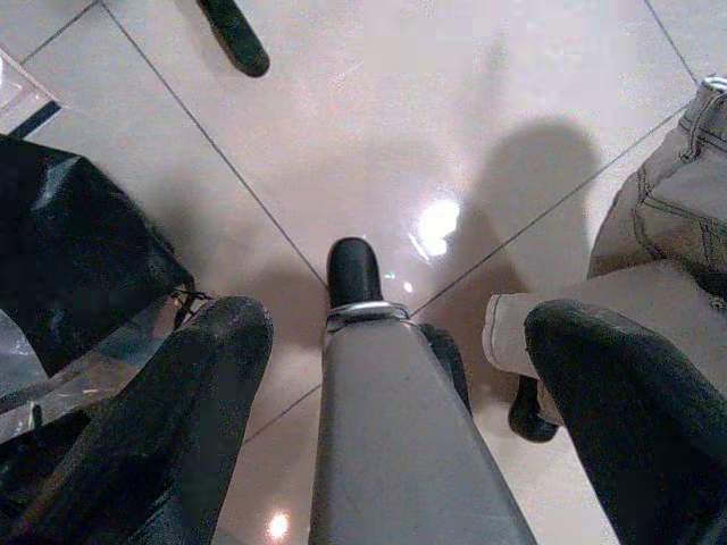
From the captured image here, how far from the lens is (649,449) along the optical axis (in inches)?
2.67

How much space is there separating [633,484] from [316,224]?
57.7 cm

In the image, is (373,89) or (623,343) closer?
(623,343)

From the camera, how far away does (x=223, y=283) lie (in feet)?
2.066

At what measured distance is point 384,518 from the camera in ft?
0.427

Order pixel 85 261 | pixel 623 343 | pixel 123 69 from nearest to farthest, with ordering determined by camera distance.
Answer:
1. pixel 623 343
2. pixel 85 261
3. pixel 123 69

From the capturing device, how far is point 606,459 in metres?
0.079

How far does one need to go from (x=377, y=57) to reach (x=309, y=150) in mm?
148

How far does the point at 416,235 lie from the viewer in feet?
2.087

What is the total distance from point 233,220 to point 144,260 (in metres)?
0.170

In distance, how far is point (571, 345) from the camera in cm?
8.9

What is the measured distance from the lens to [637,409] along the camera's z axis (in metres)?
0.070

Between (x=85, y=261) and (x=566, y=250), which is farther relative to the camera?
(x=566, y=250)

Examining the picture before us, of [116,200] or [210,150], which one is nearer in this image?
[116,200]

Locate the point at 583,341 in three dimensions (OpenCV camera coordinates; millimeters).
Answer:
(40, 12, 85)

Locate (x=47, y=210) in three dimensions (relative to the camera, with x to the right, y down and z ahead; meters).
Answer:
(-0.337, -0.067, 0.483)

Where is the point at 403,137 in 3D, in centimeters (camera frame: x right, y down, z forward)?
(4.8, -18.0, 61.0)

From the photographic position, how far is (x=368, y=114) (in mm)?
603

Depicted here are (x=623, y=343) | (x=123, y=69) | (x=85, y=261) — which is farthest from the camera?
(x=123, y=69)

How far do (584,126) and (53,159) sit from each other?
0.649 metres

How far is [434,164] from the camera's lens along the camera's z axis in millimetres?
616

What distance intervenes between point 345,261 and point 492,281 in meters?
0.208

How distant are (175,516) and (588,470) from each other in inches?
2.77
